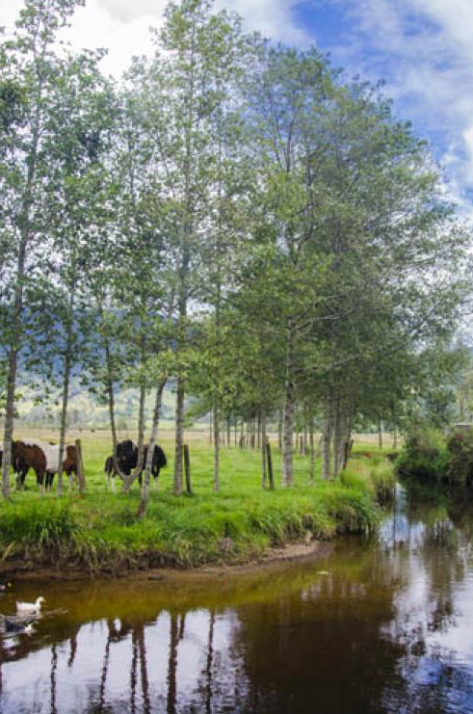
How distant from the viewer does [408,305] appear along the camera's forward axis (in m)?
29.3

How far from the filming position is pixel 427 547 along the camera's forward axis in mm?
24999

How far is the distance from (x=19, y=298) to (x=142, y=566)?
8945mm

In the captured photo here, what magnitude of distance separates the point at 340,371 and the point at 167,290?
519 inches

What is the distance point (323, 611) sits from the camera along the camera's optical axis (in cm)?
1560

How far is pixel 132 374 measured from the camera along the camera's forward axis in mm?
18706

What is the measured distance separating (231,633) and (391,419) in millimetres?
22161

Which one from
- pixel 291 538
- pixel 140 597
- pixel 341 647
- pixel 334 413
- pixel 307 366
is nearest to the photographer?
pixel 341 647

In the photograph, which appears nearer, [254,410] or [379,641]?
[379,641]

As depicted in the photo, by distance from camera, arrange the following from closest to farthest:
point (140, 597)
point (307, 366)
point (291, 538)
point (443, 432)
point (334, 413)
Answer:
point (140, 597) → point (291, 538) → point (307, 366) → point (334, 413) → point (443, 432)

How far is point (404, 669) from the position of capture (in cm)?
1206

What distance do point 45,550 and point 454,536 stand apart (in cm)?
1894

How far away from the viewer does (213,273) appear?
75.9ft

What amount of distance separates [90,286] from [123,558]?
8538 millimetres

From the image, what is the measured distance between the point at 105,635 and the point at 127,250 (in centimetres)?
1159

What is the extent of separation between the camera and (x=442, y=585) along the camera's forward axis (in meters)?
18.8

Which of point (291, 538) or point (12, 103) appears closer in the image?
point (12, 103)

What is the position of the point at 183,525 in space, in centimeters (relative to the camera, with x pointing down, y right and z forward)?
(504, -158, 1875)

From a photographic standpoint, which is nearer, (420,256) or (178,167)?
(178,167)

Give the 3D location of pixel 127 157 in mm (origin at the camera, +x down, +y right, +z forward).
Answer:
(-6786, -3700, 21295)

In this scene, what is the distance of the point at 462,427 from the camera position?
53.4 m

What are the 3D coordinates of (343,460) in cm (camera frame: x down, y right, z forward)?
(690, 717, 4180)

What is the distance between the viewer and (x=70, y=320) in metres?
20.3
